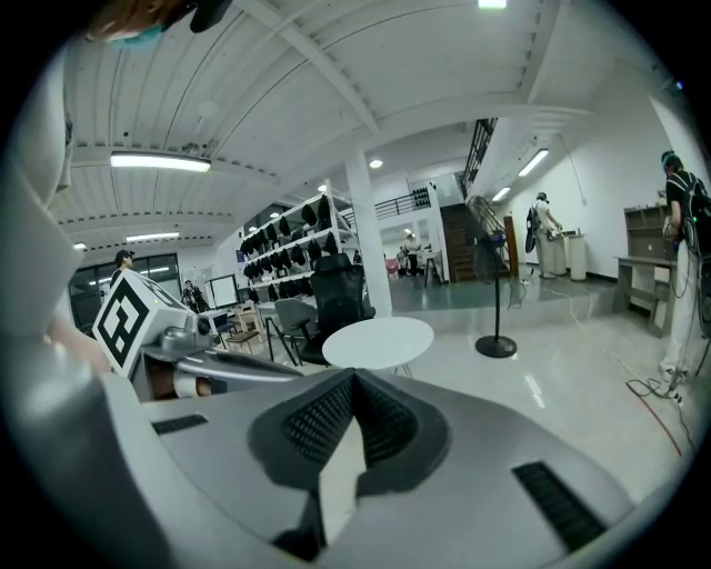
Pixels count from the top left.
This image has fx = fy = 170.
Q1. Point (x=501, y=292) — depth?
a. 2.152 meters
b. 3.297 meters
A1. a

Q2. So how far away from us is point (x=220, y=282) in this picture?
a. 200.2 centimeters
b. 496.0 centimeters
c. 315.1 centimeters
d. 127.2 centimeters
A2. a

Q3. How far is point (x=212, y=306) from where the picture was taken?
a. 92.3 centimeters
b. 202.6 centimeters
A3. b

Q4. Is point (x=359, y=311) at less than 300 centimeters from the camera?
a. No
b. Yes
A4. b

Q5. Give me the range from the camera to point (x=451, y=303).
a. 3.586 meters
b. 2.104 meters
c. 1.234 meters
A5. b

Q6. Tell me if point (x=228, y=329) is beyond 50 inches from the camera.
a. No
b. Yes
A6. b

